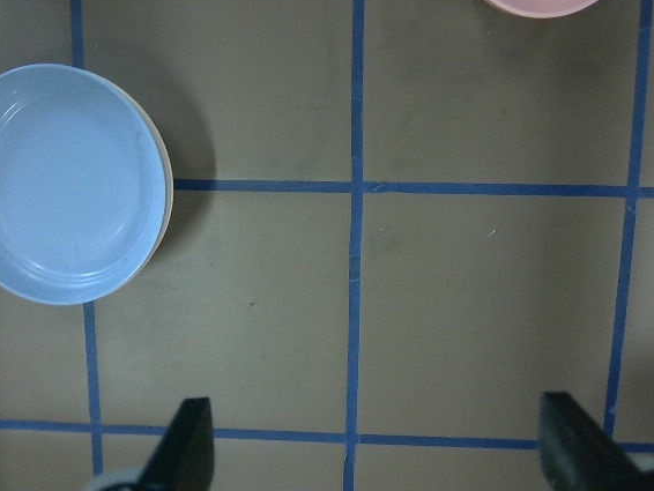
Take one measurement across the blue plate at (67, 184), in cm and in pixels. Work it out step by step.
Real size ≈ 20.4 cm
Opposite edges: (66, 66), (66, 304)
Size in pixels = 304 - 66 = 238 px
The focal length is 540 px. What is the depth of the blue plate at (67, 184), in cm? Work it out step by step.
Depth = focal length * real size / size in pixels = 540 * 20.4 / 238 = 46.3 cm
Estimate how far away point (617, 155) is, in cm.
46.1
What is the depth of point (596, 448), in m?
0.116
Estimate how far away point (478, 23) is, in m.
0.452
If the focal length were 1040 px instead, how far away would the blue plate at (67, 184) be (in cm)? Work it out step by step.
Depth = focal length * real size / size in pixels = 1040 * 20.4 / 238 = 89.1 cm
